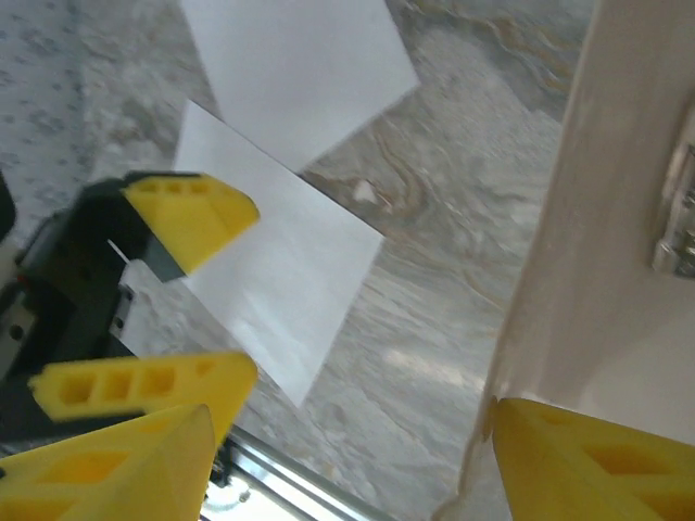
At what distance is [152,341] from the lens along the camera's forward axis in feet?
1.991

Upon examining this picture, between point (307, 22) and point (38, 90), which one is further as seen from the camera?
point (38, 90)

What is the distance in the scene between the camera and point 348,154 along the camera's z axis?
36.0cm

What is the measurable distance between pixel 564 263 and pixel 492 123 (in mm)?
104

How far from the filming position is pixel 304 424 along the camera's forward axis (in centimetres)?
44.0

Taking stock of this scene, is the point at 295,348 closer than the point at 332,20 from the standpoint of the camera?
No

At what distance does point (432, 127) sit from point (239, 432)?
413mm

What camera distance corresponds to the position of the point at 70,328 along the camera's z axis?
0.177 m

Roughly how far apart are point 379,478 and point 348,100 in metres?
0.337

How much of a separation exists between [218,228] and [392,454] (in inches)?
10.48

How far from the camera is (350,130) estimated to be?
356 mm

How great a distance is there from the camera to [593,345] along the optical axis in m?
0.266

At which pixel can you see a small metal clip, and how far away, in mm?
(675, 212), 234 mm

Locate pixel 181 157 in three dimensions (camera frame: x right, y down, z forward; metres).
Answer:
(-0.200, -0.123, 0.505)

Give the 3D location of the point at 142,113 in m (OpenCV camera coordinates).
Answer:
(-0.267, -0.191, 0.544)

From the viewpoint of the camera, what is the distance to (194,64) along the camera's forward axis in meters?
0.468

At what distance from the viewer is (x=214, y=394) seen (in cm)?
13.4

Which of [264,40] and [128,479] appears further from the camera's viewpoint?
[264,40]
